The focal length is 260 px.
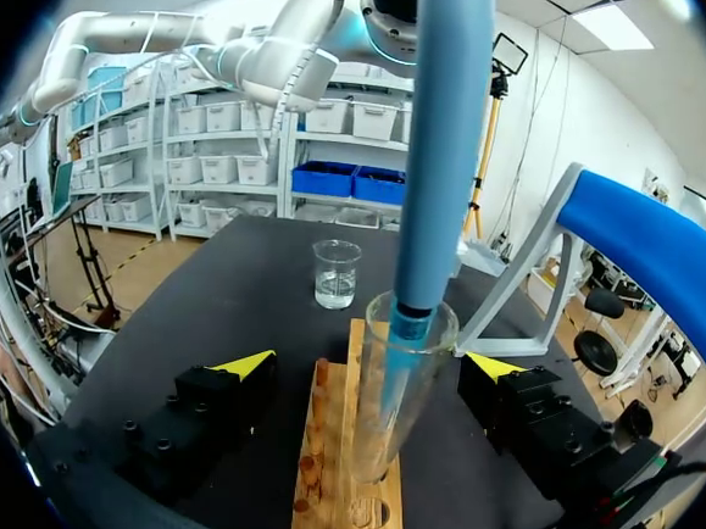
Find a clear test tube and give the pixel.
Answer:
[390,407]

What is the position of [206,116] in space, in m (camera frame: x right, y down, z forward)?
(-1.206, -1.185, 1.579)

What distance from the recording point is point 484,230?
2320mm

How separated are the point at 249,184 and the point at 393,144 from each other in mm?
1087

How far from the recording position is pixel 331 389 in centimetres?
22.9

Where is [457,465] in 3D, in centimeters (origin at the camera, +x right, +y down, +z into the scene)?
(9.6, 19.2, 17.4)

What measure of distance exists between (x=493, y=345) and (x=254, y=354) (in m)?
0.312

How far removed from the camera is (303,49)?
0.662 ft

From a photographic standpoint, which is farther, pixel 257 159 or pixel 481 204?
pixel 481 204

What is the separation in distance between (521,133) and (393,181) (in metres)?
1.375

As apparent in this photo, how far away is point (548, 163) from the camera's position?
1.909m

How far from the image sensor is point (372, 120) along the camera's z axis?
1.408 m

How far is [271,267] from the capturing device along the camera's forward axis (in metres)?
0.447

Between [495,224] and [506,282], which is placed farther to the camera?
[495,224]

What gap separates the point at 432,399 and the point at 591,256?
326.9 centimetres

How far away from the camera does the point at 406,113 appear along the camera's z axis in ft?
4.581

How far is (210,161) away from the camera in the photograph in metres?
1.663
